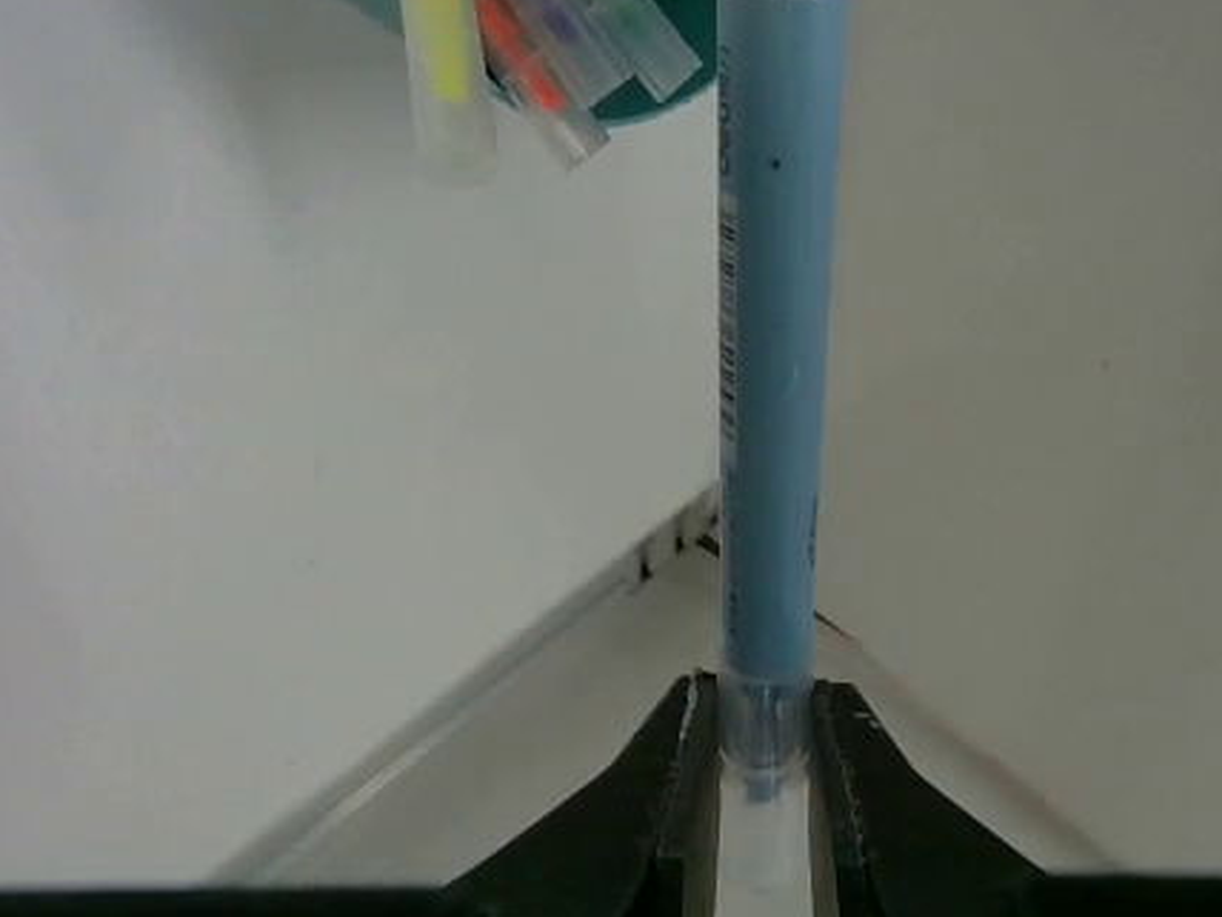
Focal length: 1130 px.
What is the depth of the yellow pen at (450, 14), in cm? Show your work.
Physical size ≈ 1.2 cm
Edge pixels: (405, 20), (476, 12)
Size in pixels = √((476 − 405)² + (20 − 12)²) = 71 px
Depth = focal length × physical size / size in pixels = 1130 × 1.2 / 71 = 19.1 cm
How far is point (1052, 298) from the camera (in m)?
0.45
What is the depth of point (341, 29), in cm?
30.3
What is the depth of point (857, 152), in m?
0.48
